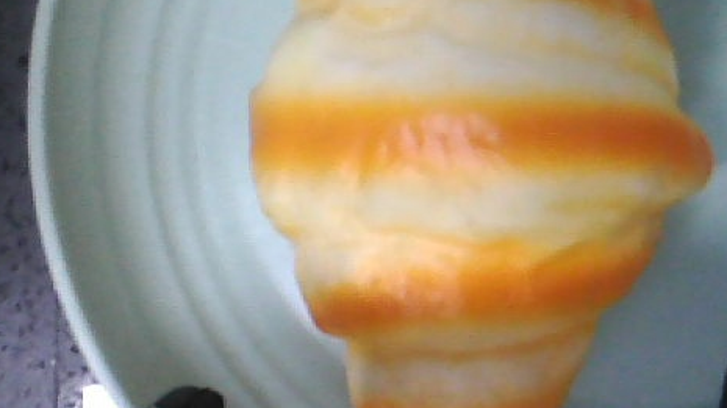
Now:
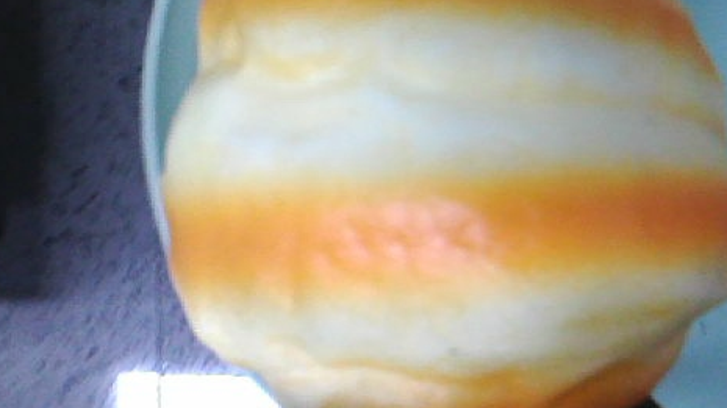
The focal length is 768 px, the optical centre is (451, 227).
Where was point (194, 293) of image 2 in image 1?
moved
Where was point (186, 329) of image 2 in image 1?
[92, 372]
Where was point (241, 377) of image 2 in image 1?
out of view
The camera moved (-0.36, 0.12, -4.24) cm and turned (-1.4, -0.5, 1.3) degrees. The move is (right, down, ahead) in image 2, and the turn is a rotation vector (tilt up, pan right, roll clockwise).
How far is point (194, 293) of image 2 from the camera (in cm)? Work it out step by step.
Match in image 1: it moved, so can't triangulate
Depth ≈ 7.8 cm
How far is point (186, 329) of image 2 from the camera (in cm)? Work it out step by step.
Match in image 1: (92, 372)
Lens distortion: small
With the camera's turn undone = (92, 372) rotated by (1.4, 0.5, -1.3) degrees = (105, 360)
Shift in x = 105 - 186 = -81 px
Pixels from centre = 105 - 451 = -346 px
Depth = (focal length × move right - pixels from centre × move ahead) / shift = (768 × (-0.36) - (-346) × (-4.24)) / (-81) = (-276.48 - 1467.04) / (-81) = -1743.52 / (-81) = 21.5 cm
